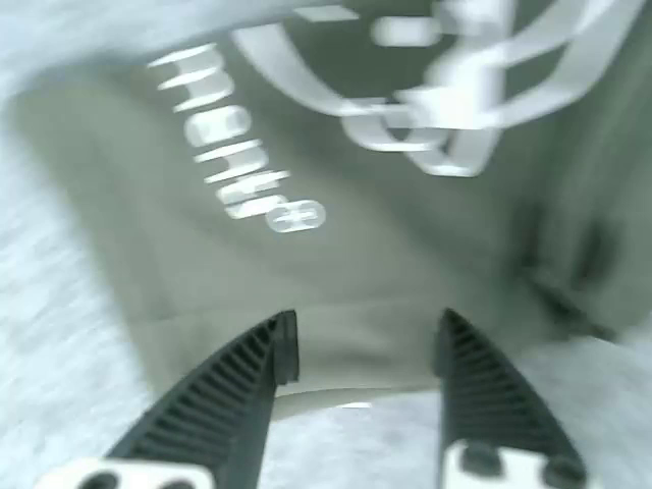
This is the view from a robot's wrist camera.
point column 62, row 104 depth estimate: 17.6 cm.
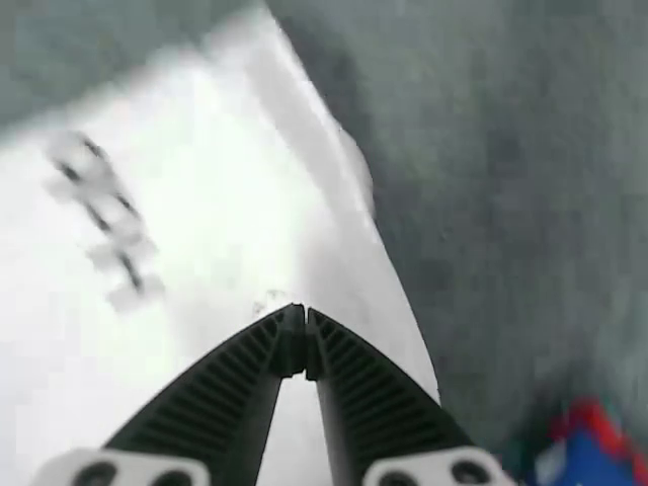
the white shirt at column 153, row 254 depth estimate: 15.3 cm.
